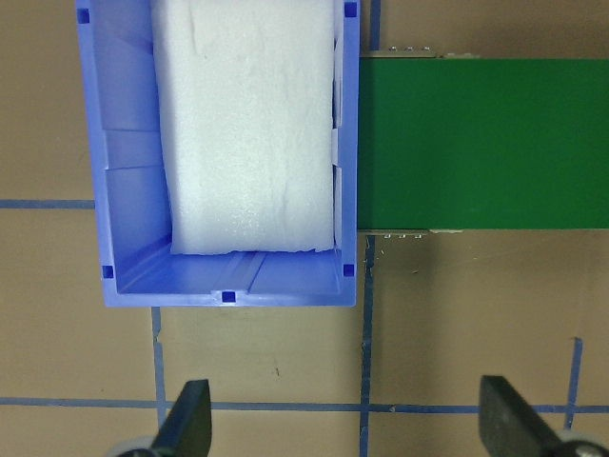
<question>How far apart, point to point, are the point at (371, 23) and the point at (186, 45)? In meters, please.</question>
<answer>0.179 metres</answer>
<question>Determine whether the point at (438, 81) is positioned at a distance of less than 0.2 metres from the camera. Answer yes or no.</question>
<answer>no</answer>
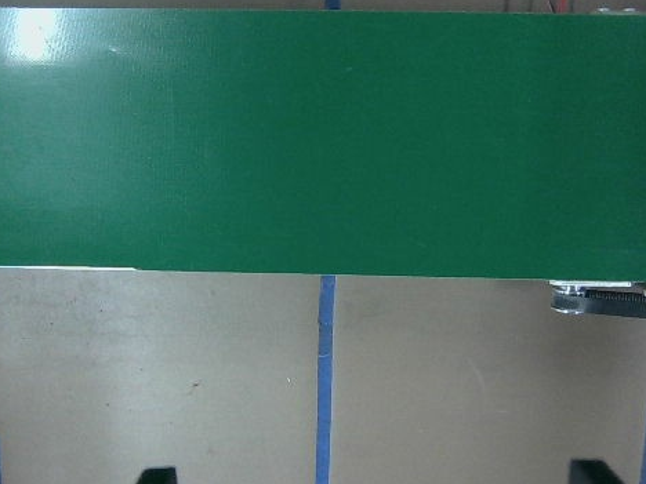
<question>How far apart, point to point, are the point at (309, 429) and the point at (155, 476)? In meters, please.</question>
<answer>0.335 metres</answer>
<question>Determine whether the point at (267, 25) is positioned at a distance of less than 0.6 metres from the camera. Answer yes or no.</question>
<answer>yes</answer>
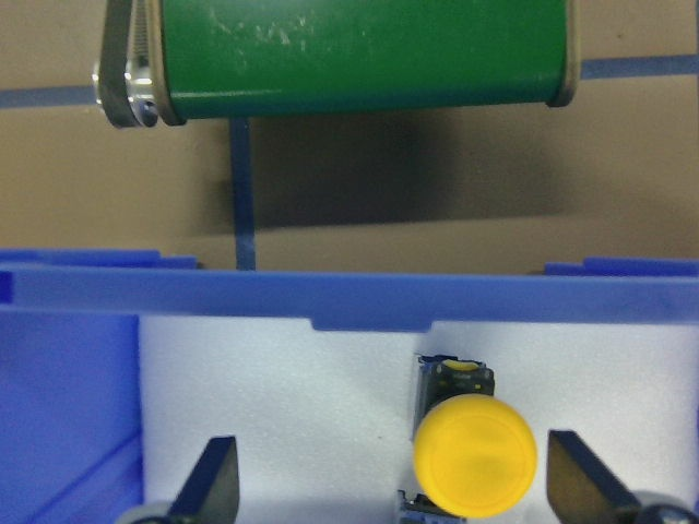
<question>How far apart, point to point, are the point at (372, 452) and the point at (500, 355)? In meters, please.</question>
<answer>0.080 metres</answer>
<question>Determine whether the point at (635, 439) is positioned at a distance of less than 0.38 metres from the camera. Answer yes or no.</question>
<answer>yes</answer>
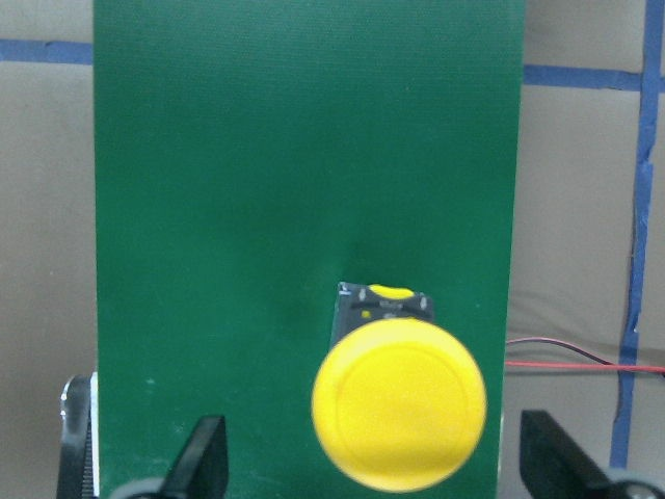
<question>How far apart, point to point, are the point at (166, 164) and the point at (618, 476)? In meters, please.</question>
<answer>0.279 metres</answer>
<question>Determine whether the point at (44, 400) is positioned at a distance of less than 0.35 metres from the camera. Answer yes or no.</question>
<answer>yes</answer>
